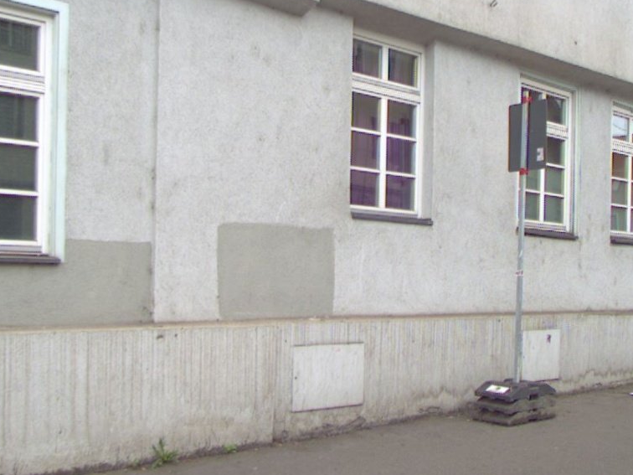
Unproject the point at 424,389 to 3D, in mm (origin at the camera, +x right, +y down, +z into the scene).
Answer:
(1000, 1366, 7760)

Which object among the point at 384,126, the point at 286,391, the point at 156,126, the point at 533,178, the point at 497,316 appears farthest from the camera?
the point at 533,178

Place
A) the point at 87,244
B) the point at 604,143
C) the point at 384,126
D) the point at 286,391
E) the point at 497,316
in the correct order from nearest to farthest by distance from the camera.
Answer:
the point at 87,244
the point at 286,391
the point at 384,126
the point at 497,316
the point at 604,143

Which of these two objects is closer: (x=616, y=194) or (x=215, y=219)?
(x=215, y=219)

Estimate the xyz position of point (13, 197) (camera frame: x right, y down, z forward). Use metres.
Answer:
(-2.00, -0.25, 5.43)

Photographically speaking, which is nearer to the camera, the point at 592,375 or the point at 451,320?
the point at 451,320

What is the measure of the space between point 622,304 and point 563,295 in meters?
1.34

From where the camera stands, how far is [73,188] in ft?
18.5

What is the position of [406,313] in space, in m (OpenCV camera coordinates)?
(0.83, 0.68, 7.71)

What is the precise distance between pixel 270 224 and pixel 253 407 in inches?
55.3

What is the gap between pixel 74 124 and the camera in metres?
5.66

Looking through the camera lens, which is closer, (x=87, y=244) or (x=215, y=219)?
(x=87, y=244)

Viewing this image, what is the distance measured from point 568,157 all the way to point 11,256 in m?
6.79

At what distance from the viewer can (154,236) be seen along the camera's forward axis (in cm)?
603

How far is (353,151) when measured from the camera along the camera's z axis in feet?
25.8

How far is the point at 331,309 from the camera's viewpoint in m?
7.11

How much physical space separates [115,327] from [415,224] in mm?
3319

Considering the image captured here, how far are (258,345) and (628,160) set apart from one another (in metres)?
6.51

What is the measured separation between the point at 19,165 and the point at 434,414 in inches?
171

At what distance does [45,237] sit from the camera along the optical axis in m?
5.56

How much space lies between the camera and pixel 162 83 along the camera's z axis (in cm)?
607

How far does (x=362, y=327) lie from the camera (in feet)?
23.8

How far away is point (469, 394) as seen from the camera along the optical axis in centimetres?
820
